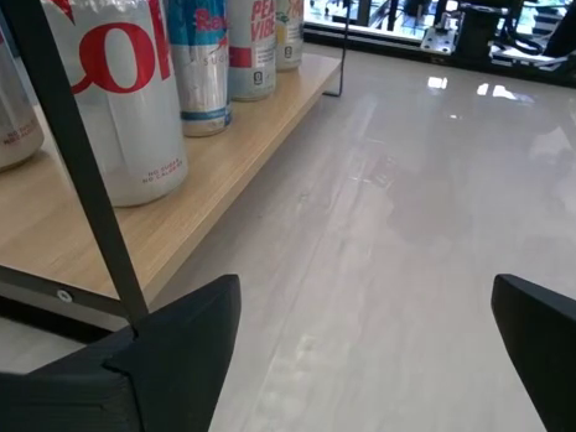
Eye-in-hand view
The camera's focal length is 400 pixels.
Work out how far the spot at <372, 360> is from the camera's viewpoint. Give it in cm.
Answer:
About 22.2 centimetres.
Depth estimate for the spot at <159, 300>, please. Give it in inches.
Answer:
About 10.1 inches.
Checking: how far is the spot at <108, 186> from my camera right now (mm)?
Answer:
About 232 millimetres.
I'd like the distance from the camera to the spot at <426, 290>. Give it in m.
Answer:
About 0.265 metres.
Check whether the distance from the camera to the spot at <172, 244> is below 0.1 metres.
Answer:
No.
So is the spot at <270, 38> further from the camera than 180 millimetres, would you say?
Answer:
Yes.
